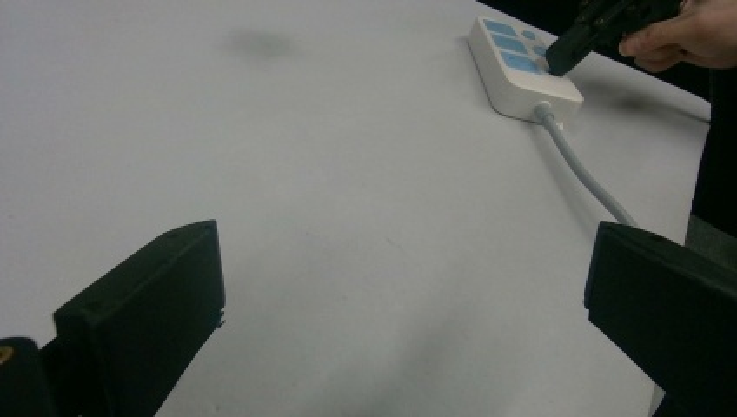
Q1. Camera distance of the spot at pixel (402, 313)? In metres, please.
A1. Roughly 0.173 metres

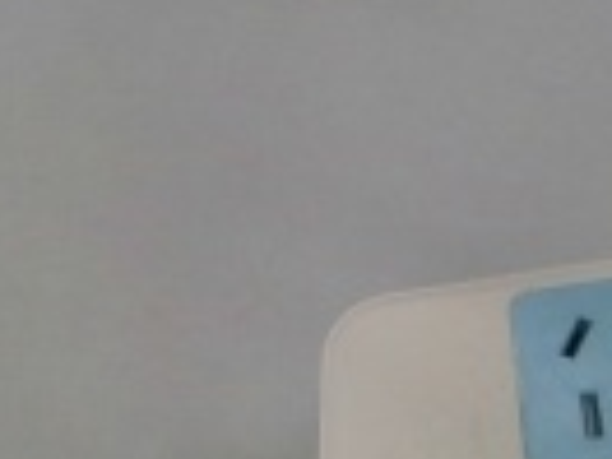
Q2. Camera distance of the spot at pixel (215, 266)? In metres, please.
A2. Roughly 0.235 metres

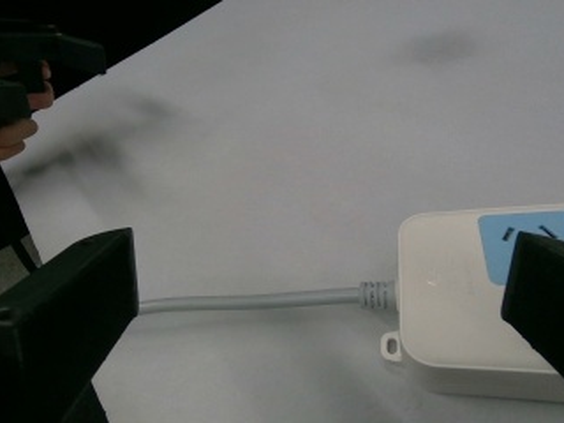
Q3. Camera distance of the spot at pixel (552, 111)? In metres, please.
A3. Roughly 0.229 metres

